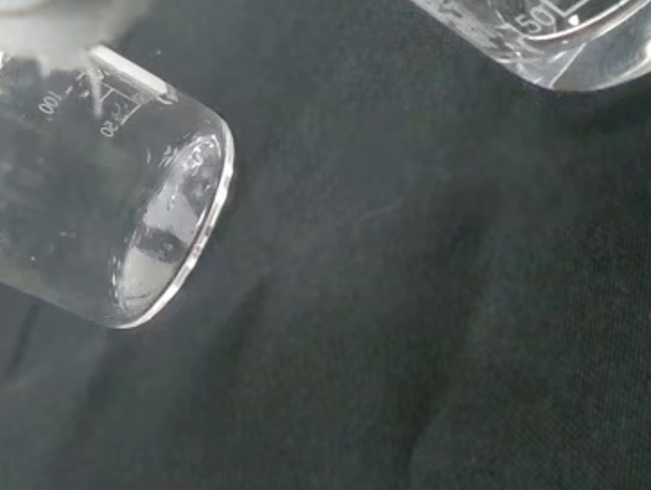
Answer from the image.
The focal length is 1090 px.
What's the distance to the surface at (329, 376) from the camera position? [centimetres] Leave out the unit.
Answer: 19.1
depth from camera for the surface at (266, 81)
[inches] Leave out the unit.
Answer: 11.2
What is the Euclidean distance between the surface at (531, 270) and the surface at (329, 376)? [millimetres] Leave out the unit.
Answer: 48
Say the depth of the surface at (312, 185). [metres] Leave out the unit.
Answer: 0.233
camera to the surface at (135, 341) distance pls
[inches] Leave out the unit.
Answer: 10.9
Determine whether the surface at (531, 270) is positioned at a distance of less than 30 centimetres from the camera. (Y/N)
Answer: Y
